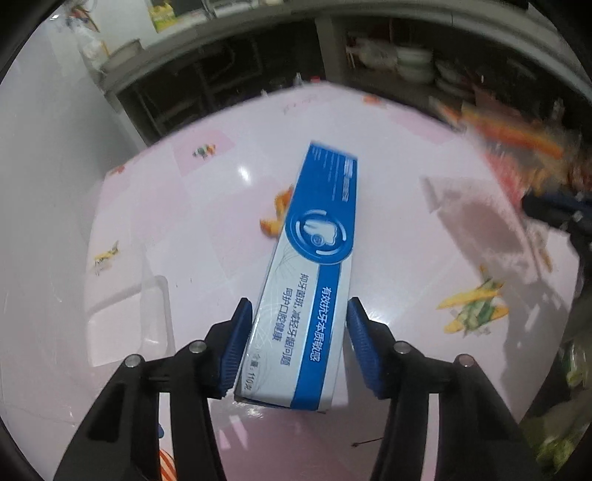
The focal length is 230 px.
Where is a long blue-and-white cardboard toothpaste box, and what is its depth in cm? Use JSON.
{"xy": [315, 274], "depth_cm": 12.4}
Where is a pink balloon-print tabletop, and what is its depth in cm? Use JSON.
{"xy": [400, 207], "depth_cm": 19.0}
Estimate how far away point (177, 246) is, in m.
0.217
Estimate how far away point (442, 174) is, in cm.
20.3
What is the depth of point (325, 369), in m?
0.100
